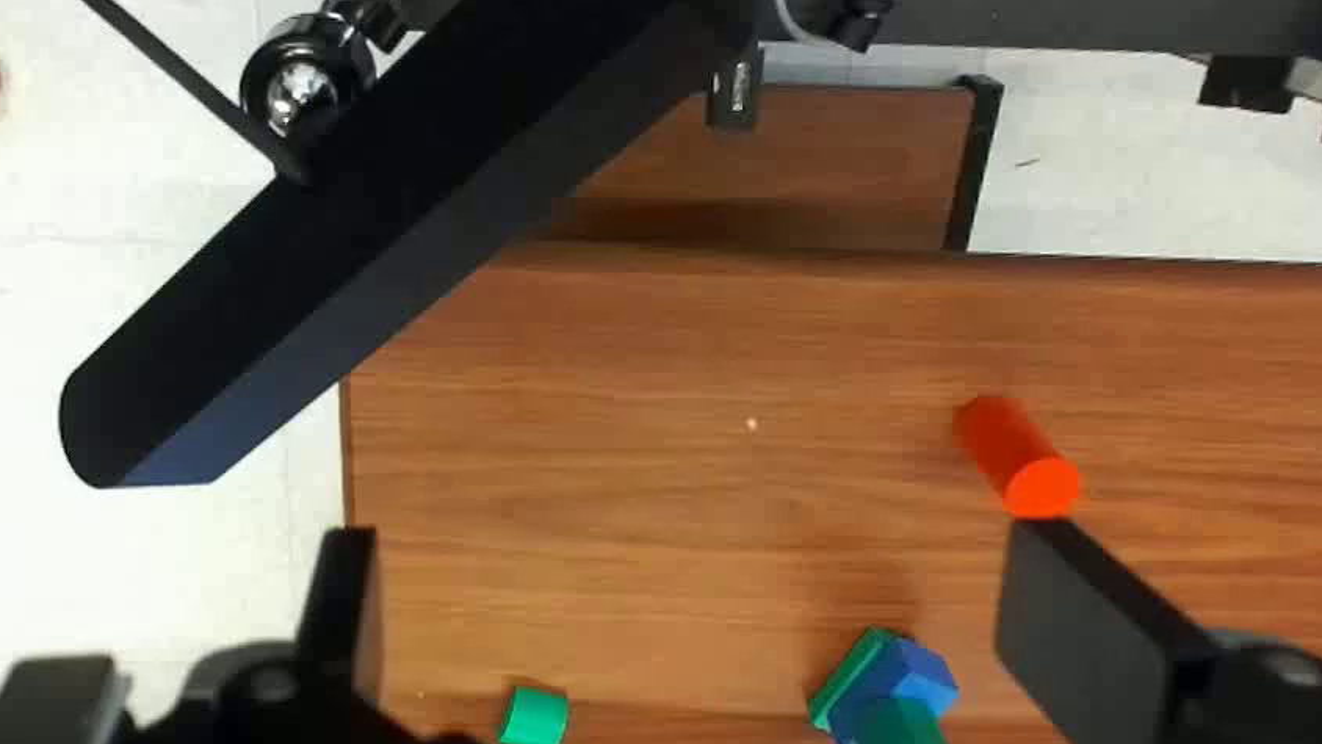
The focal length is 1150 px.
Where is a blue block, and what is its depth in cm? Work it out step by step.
Location: (909, 672)
Edge pixels: (829, 722), (945, 663)
Apparent size = √((945 - 829)² + (722 - 663)²) = 130 px
Physical size ≈ 6.6 cm
Depth = focal length × physical size / apparent size = 1150 × 6.6 / 130 = 58.4 cm
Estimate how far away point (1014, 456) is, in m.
0.494
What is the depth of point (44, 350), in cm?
93.1
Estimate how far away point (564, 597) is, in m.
0.573
